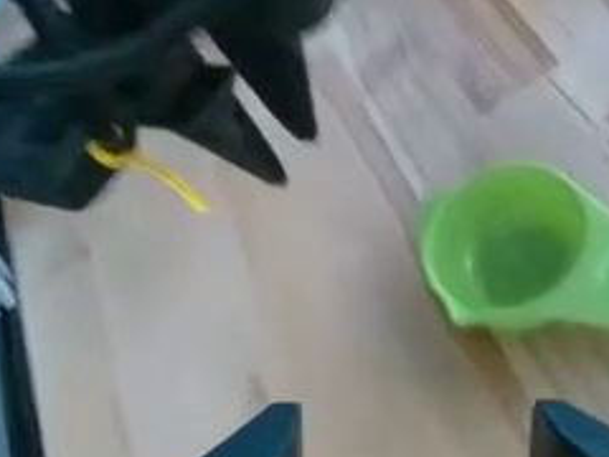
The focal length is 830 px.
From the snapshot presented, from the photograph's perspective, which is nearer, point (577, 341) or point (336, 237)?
point (577, 341)

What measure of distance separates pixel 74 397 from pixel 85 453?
0.109 feet

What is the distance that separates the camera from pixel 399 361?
0.35 m

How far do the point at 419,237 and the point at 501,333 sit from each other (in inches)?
2.48

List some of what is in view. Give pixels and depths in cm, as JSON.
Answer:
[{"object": "green cup", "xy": [587, 280], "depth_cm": 29.6}]

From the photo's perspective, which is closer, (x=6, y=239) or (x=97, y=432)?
(x=97, y=432)

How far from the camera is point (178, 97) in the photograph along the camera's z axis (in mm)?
277

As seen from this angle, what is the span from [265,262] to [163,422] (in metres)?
0.09

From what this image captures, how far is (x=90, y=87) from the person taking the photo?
25.5 centimetres

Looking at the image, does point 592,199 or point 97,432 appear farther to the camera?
point 97,432

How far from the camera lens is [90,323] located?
1.473ft

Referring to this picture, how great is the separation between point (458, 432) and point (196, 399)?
0.434 feet

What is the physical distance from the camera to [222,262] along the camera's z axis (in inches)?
16.66

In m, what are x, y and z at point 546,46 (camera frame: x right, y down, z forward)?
(0.114, -0.084, 0.387)

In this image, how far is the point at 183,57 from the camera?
27.6 cm

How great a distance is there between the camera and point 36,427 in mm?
432

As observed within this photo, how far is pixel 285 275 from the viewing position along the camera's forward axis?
1.307 ft

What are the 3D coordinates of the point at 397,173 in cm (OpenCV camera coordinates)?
(4.5, -2.5, 39.6)
